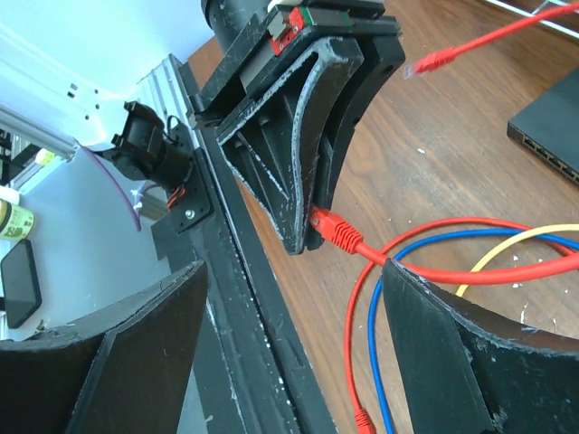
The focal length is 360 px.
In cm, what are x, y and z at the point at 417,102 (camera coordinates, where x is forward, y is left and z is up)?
(43.1, -14.7, 14.6)

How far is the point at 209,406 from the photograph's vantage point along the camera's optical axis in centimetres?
42.4

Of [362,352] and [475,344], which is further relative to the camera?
[362,352]

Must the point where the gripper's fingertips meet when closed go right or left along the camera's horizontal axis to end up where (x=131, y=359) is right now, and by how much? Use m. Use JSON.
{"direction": "left", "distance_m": 0.036}

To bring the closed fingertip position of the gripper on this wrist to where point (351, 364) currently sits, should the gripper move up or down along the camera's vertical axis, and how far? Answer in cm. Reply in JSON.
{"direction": "down", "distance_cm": 13.1}

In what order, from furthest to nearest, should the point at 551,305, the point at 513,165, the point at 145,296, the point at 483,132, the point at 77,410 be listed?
the point at 483,132
the point at 513,165
the point at 551,305
the point at 145,296
the point at 77,410

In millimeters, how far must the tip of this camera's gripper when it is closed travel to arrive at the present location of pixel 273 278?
304

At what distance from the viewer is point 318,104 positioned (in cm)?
15.6

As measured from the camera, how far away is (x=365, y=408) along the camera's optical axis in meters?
0.351

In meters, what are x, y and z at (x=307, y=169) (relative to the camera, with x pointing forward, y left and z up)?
(0.181, -0.005, 0.027)

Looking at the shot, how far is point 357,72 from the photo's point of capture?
16.2 cm

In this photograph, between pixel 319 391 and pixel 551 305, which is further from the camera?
pixel 319 391

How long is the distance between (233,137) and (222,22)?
0.058m

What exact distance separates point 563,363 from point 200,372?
45.9 cm

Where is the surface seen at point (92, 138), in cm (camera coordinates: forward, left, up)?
(42.1, 24.4, 10.0)

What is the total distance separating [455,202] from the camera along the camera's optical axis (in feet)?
1.226

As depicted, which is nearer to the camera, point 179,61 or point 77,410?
point 77,410

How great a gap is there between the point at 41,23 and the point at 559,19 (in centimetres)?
75.5

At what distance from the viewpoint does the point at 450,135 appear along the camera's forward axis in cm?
39.9

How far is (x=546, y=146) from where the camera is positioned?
1.076ft

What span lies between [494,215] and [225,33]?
12.05 inches

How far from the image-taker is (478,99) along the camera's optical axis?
398 millimetres

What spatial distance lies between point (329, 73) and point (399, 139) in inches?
12.13

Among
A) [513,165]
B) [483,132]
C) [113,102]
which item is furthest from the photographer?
[113,102]

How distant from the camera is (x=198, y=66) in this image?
0.665 metres

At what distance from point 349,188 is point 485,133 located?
15.9cm

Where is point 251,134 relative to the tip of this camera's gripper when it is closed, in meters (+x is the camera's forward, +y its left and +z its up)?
(0.044, 0.023, 0.066)
